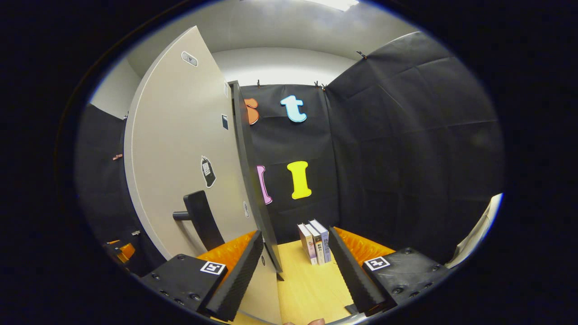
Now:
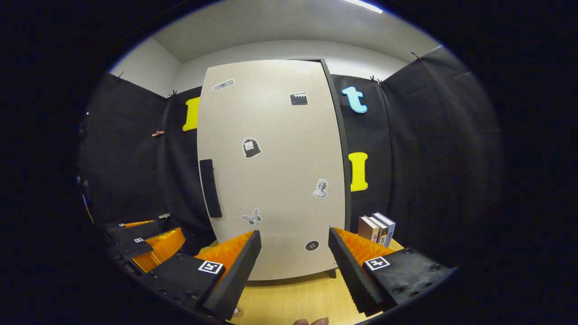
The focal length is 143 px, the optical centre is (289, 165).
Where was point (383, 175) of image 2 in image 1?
[327, 180]
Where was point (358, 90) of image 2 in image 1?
[299, 99]
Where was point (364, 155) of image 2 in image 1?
[304, 164]
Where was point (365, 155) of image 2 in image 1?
[304, 163]
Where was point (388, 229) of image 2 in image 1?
[321, 237]
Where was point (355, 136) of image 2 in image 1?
[294, 146]
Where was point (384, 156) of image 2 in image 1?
[327, 162]
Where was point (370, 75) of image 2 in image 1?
[314, 80]
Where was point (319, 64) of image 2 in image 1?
[236, 87]
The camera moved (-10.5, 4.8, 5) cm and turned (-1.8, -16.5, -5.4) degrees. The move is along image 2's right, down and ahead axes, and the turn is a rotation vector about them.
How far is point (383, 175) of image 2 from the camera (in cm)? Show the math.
In image 1: (327, 180)
Lens distortion: too large to triangulate
Depth ≈ 78.3 cm
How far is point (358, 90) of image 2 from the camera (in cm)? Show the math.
In image 1: (299, 99)
Lens distortion: too large to triangulate
Depth ≈ 80.9 cm
